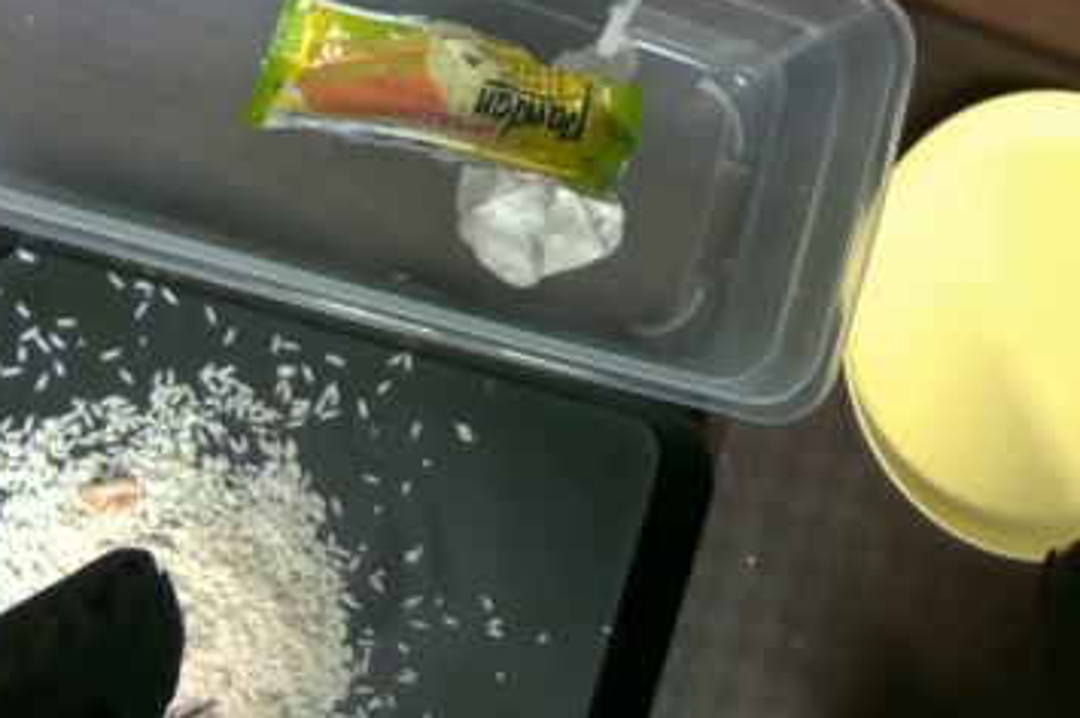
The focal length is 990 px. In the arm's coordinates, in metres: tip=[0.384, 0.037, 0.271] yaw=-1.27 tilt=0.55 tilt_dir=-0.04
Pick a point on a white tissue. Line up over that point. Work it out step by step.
White tissue: pixel (536, 229)
Going straight down, the gripper lands at: (445, 384)
Gap right in the image ~ 0.028 m
Gap up in the image ~ 0.056 m
Image right, in the arm's axes = (cos(yaw), sin(yaw)) = (cos(-1.27), sin(-1.27)) = (0.296, -0.955)
Image up, in the arm's axes = (-sin(yaw), cos(yaw)) = (0.955, 0.296)
Move = gap right * image right + gap up * image up = 0.028 * (0.296, -0.955) + 0.056 * (0.955, 0.296) = (0.062, -0.010) m
New position = tip + move = (0.384, 0.037) + (0.062, -0.010) = (0.446, 0.027) m
Length of the move = sqrt(0.062**2 + (-0.010)**2) = 0.063 m
Lined up before moving (within 0.02 m)? 0.063 >= 0.02, so no
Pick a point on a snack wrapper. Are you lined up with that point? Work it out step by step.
Snack wrapper: pixel (406, 80)
Going straight down, the gripper lands at: (445, 384)
Gap right in the image ~ -0.017 m
Gap up in the image ~ 0.106 m
Image right, in the arm's axes = (cos(yaw), sin(yaw)) = (cos(-1.27), sin(-1.27)) = (0.296, -0.955)
Image up, in the arm's axes = (-sin(yaw), cos(yaw)) = (0.955, 0.296)
Move = gap right * image right + gap up * image up = -0.017 * (0.296, -0.955) + 0.106 * (0.955, 0.296) = (0.096, 0.048) m
New position = tip + move = (0.384, 0.037) + (0.096, 0.048) = (0.480, 0.085) m
Length of the move = sqrt(0.096**2 + 0.048**2) = 0.107 m
Lined up (within 0.02 m)? 0.107 >= 0.02, so no
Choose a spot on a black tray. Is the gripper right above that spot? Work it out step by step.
Black tray: pixel (549, 515)
Going straight down, the gripper lands at: (445, 384)
Gap right in the image ~ 0.039 m
Gap up in the image ~ -0.050 m
Image right, in the arm's axes = (cos(yaw), sin(yaw)) = (cos(-1.27), sin(-1.27)) = (0.296, -0.955)
Image up, in the arm's axes = (-sin(yaw), cos(yaw)) = (0.955, 0.296)
Move = gap right * image right + gap up * image up = 0.039 * (0.296, -0.955) + (-0.050) * (0.955, 0.296) = (-0.036, -0.052) m
New position = tip + move = (0.384, 0.037) + (-0.036, -0.052) = (0.348, -0.015) m
Length of the move = sqrt((-0.036)**2 + (-0.052)**2) = 0.063 m
Lined up (within 0.02 m)? 0.063 >= 0.02, so no
